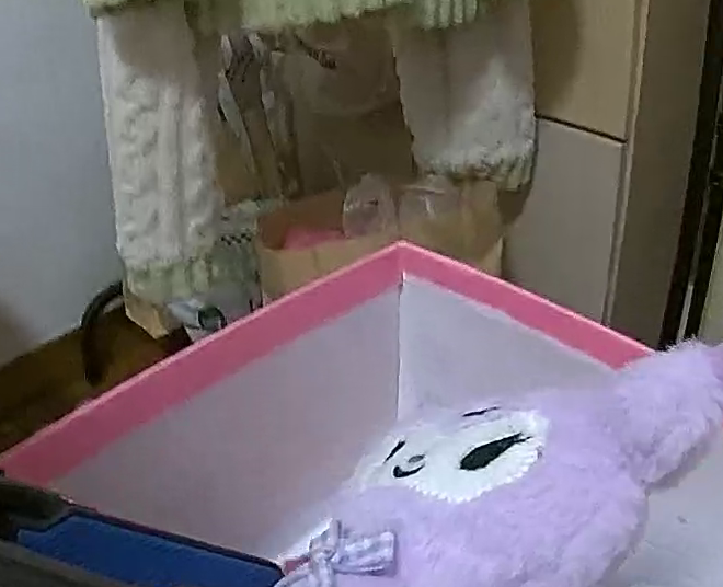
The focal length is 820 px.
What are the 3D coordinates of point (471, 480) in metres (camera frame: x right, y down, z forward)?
(0.019, 0.032, 0.140)

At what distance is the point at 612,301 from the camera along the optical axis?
1.121 meters

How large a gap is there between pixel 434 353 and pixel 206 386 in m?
0.088

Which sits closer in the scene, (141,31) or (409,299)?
(409,299)

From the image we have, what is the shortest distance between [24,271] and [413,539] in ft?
4.381

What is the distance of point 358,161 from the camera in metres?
1.255

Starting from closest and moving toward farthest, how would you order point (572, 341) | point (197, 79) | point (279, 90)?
point (572, 341)
point (197, 79)
point (279, 90)

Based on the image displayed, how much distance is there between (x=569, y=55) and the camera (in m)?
1.014

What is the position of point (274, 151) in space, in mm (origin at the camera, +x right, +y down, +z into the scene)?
(-142, -240, 1351)

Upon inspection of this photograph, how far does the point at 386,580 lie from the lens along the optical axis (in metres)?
0.129

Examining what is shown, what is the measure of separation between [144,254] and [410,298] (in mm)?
609

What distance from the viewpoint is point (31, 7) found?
1174 millimetres

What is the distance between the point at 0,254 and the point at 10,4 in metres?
0.421

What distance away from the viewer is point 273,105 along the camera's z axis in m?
1.343

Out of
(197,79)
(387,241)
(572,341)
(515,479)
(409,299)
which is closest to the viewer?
(515,479)

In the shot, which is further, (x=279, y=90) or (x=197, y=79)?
(x=279, y=90)

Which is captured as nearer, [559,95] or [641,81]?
[641,81]

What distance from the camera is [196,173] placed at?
82.2 centimetres

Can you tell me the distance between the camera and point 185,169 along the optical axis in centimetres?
81.2

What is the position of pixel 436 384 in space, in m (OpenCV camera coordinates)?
(0.027, 0.032, 0.291)

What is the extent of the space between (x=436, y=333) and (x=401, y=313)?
0.015m

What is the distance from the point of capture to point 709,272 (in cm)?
90.8
